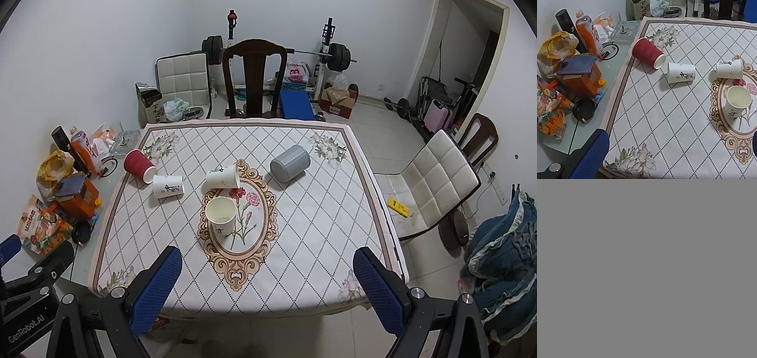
Q1. Looking at this photo, what's the depth of the patterned table @ (x=678, y=142)? No need to be exact.
A1. 19 inches

Q2. Looking at this photo, what's the depth of the cream paper cup @ (x=737, y=101)? No need to be exact.
A2. 17 inches

Q3. Looking at this photo, what's the depth of the surface at (x=621, y=30)? No need to be exact.
A3. 31 inches

